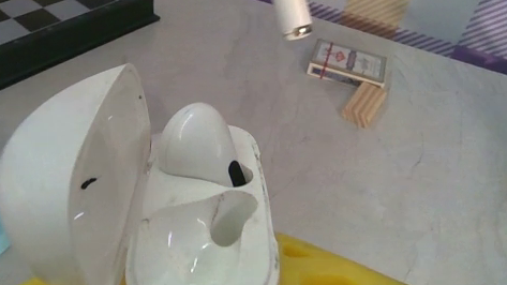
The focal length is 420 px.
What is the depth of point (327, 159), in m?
0.408
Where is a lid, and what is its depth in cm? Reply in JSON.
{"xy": [72, 167], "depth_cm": 5.1}
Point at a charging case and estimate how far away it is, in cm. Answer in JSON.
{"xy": [93, 212], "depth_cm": 5.4}
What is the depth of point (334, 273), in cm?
6.7
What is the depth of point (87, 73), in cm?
47.9
